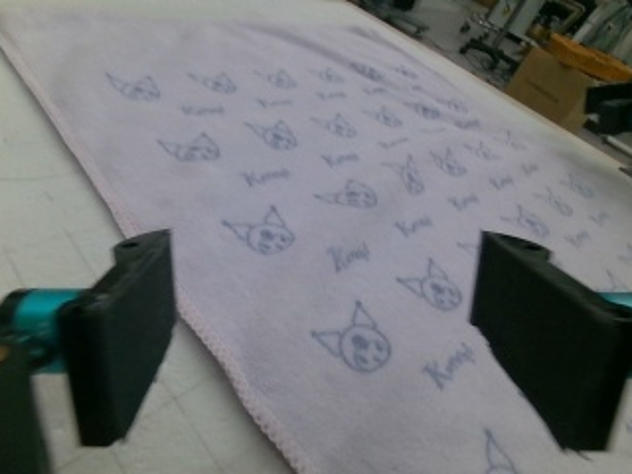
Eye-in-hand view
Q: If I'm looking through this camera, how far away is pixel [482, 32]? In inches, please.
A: 152.5 inches
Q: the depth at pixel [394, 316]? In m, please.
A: 0.174 metres
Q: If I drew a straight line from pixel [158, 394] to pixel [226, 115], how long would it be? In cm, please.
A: 16.9 centimetres
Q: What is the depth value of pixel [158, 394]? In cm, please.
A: 11.8 centimetres
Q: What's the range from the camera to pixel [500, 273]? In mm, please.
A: 94 millimetres
